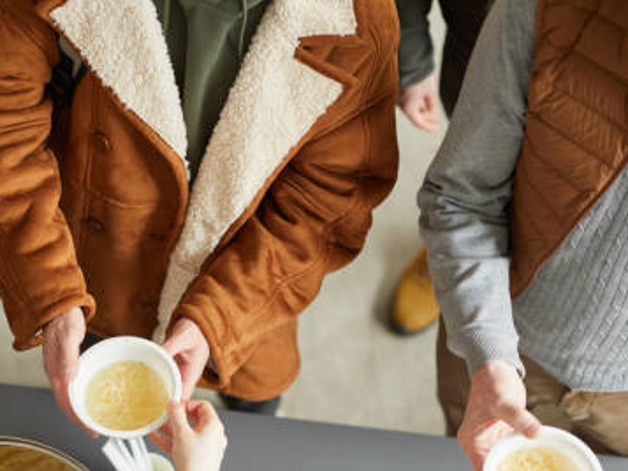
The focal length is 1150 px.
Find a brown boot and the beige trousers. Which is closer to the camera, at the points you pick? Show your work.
Brown boot: at (414, 299), depth ≈ 226.4 cm
Beige trousers: at (581, 408), depth ≈ 150.7 cm
Comparison: 150.7 < 226.4
Closer to the camera: beige trousers
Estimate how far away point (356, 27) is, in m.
1.17
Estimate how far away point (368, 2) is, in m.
1.17
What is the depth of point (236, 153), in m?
1.24
